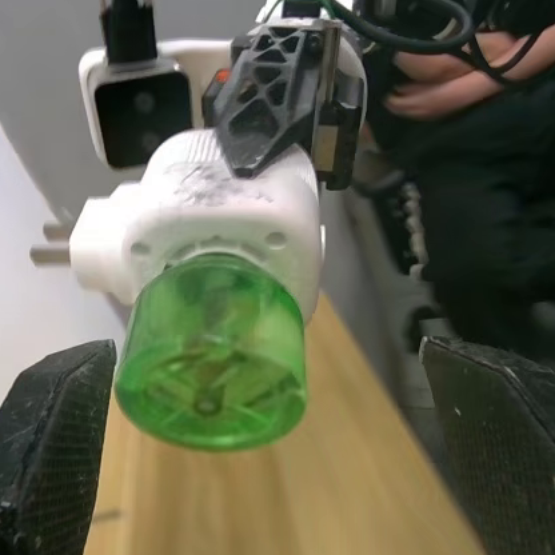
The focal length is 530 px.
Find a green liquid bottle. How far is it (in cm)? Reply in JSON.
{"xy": [210, 374], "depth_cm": 9.9}
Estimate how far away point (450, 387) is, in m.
0.093
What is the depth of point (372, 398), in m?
0.420
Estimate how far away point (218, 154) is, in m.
0.129
